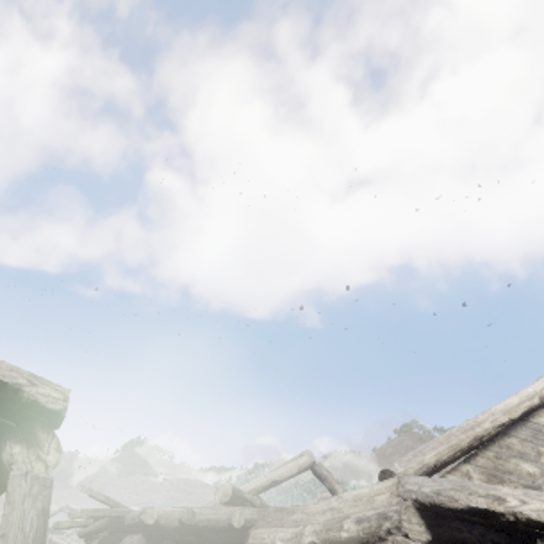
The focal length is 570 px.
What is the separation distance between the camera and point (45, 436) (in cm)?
554

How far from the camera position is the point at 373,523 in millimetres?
7902

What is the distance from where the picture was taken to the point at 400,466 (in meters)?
8.27

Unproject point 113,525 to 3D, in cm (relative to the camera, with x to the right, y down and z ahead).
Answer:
(-335, 535, 1133)

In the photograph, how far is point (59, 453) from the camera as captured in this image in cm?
554

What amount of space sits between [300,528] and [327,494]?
23.7 metres

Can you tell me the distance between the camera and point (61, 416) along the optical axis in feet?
18.3

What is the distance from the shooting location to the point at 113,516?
1151 cm

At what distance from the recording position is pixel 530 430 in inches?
394

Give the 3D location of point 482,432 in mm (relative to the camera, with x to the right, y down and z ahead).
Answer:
(3324, 2622, 9269)

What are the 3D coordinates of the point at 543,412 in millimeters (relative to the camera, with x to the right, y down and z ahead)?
(4736, 2554, 10357)

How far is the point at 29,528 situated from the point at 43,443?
2.86 ft

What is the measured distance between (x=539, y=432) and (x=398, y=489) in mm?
3589

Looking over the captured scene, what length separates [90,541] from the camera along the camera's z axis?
43.6ft

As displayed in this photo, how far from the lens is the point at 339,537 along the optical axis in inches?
333

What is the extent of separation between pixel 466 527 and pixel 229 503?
5.07 meters

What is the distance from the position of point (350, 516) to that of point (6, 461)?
209 inches
